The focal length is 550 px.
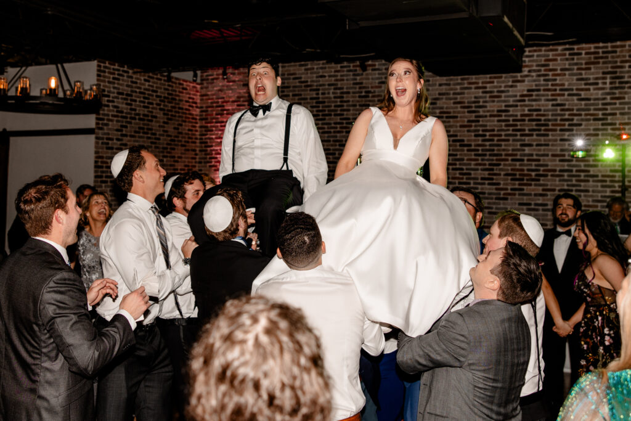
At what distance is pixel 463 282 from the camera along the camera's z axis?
2418mm

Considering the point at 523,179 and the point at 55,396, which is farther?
the point at 523,179

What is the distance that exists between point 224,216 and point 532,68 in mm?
6962

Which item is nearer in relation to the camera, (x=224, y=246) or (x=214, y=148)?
(x=224, y=246)

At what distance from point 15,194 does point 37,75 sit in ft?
7.37

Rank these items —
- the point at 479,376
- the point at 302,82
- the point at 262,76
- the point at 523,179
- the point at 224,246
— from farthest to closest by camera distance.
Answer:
the point at 302,82 > the point at 523,179 > the point at 262,76 > the point at 224,246 > the point at 479,376

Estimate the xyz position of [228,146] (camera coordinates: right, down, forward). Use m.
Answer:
(-0.58, -0.43, 3.68)

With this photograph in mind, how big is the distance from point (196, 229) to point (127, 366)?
855 millimetres

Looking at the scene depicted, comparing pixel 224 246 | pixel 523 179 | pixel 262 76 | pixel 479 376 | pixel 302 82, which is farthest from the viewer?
pixel 302 82

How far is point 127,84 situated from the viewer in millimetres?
9922

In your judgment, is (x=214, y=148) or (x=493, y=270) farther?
(x=214, y=148)

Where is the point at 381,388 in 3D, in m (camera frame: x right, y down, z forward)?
(0.38, 1.01, 3.13)

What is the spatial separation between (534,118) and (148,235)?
22.5 feet

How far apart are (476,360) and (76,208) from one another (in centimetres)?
182

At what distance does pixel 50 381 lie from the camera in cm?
221

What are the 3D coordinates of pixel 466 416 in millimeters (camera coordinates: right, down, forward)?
(605, 823, 2195)

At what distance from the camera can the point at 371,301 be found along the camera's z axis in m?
2.34

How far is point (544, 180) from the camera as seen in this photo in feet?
27.0

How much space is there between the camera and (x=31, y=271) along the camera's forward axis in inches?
87.0

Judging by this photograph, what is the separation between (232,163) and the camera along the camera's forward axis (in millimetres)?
3645

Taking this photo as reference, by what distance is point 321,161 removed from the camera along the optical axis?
3.48 meters

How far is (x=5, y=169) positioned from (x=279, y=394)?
1110 centimetres

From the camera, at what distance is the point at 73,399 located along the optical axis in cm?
227
